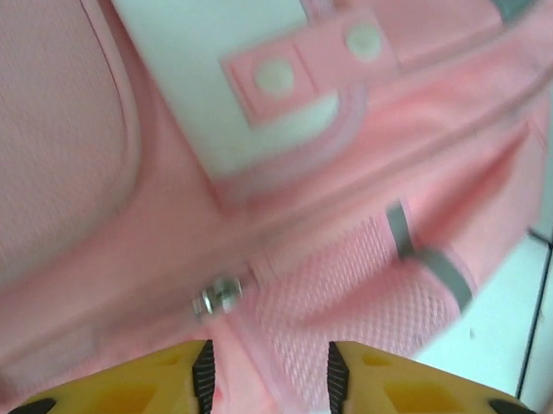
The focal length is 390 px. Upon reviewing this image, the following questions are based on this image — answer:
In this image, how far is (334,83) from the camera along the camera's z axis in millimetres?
129

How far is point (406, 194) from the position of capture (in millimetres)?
154

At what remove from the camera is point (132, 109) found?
0.373ft

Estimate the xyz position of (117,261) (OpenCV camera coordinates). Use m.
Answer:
(-0.048, 0.016, 0.114)

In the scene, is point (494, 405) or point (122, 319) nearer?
point (494, 405)

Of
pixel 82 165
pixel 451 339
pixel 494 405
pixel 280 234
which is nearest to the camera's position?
pixel 494 405

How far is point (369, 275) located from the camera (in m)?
0.154

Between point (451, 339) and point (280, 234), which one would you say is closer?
point (280, 234)

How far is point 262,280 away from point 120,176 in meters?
0.057

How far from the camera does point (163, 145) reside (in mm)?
120

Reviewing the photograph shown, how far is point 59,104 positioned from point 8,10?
0.091 feet

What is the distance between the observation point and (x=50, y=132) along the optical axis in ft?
0.346

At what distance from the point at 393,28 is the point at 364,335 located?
11.1 centimetres

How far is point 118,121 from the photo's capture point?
112mm

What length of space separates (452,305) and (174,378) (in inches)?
4.78

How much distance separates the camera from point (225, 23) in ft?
0.396

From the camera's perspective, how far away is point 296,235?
135 mm

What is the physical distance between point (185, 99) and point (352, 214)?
71mm

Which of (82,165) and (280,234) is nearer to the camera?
(82,165)

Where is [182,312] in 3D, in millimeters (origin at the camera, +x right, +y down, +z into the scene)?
(-30, 33, 120)

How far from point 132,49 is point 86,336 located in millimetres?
87

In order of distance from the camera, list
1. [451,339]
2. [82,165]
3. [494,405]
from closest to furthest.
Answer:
[494,405] → [82,165] → [451,339]

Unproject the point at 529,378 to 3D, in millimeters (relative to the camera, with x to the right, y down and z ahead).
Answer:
(142, 96, 216)
